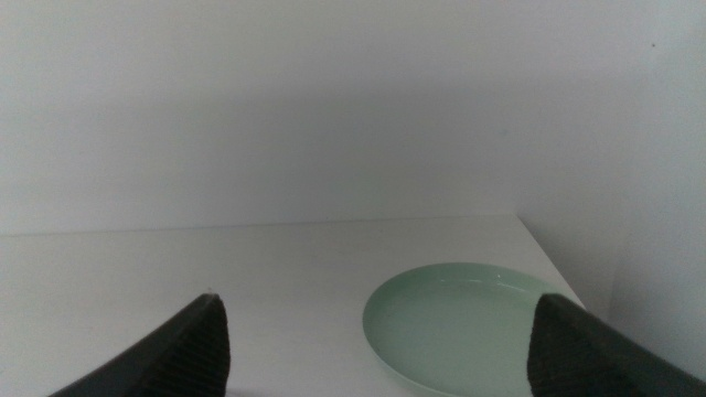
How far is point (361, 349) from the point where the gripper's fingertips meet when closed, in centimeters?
31.3

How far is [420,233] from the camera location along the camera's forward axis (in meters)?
0.618

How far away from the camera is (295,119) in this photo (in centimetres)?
61.3

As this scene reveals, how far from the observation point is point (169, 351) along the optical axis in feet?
0.289

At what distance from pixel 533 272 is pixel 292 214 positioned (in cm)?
30.8

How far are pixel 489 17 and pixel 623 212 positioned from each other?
0.319 meters

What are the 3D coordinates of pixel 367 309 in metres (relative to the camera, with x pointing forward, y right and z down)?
(0.449, 0.013, 0.101)

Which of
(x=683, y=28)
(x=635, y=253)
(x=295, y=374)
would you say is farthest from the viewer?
(x=635, y=253)

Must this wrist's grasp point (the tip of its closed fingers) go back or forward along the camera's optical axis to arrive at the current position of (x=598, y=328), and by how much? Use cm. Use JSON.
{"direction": "back", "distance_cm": 2.2}

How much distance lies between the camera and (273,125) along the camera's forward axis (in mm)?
616

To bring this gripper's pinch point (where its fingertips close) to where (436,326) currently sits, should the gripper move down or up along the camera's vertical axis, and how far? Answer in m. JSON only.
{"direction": "down", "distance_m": 0.083}

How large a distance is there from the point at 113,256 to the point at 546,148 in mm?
536

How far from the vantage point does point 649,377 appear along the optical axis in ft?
0.260

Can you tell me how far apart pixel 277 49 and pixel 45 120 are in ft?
0.978

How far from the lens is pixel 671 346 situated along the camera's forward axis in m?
0.572

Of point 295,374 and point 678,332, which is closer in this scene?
point 295,374

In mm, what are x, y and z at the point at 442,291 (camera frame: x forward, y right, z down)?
(492, 88, 93)

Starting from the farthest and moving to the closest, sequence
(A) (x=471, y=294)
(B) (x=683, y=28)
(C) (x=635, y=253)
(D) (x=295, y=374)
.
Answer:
(C) (x=635, y=253) > (B) (x=683, y=28) > (A) (x=471, y=294) > (D) (x=295, y=374)

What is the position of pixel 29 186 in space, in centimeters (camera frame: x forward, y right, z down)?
(64.3, -41.6, -1.3)

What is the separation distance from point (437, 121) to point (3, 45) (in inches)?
20.21

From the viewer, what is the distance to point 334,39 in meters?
0.577

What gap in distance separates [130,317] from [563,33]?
1.799 ft

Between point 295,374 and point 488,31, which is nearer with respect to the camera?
point 295,374

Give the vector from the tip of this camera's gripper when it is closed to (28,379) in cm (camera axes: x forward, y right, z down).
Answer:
(26.5, -25.6, 10.9)

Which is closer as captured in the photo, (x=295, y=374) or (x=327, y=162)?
(x=295, y=374)

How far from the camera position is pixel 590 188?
651 mm

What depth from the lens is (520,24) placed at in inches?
22.49
